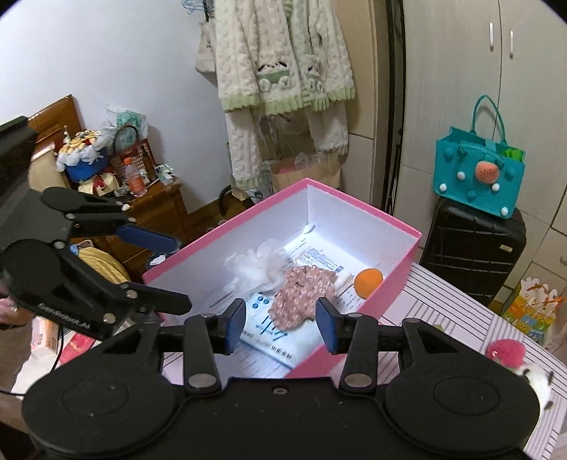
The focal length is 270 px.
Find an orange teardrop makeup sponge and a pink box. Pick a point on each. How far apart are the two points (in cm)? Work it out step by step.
Orange teardrop makeup sponge: pixel (369, 278), depth ≈ 33.9 cm
Pink box: pixel (372, 238), depth ≈ 35.2 cm
Difference in the image plane ≈ 5.5 cm
Depth difference = 35.2 − 33.9 = 1.3 cm
Distance = √(difference in the image plane² + depth difference²) = √(5.5² + 1.3²) = 5.7 cm
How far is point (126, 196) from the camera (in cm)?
94.4
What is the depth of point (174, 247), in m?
0.226
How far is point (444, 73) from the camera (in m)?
0.603
